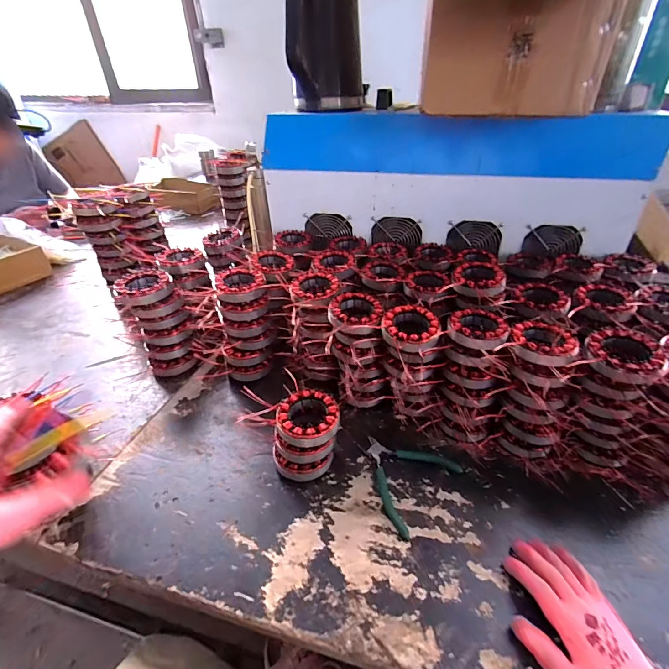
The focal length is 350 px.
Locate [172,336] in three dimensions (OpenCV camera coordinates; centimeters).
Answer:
(-29.7, 0.0, 67.2)

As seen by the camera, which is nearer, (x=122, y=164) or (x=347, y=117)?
(x=347, y=117)

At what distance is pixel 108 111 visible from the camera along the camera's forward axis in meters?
2.106

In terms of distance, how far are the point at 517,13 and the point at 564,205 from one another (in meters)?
0.481

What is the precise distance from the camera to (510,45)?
1.524ft

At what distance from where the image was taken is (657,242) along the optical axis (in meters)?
0.874

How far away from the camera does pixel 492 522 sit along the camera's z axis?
0.461 meters

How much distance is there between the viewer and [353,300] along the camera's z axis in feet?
1.902

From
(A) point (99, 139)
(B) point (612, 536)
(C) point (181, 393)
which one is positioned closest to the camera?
(B) point (612, 536)

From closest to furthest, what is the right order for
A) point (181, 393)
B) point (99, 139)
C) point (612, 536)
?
point (612, 536) → point (181, 393) → point (99, 139)

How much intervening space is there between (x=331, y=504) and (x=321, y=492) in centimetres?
2.2

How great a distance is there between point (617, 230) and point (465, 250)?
31.1cm

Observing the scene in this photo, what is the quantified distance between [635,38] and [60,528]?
1.120 m

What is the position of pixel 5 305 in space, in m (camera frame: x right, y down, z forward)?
(-0.847, -0.081, 0.960)

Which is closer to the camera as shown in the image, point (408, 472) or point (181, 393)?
point (408, 472)

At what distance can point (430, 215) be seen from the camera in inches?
28.70

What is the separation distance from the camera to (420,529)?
46.0 centimetres

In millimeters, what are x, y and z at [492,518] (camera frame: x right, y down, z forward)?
(211, 241, 465)

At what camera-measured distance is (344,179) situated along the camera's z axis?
734 millimetres

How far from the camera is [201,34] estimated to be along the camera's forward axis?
1727 millimetres

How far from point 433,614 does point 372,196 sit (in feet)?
2.280

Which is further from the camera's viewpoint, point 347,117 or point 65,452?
point 347,117

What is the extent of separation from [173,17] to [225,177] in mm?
1358
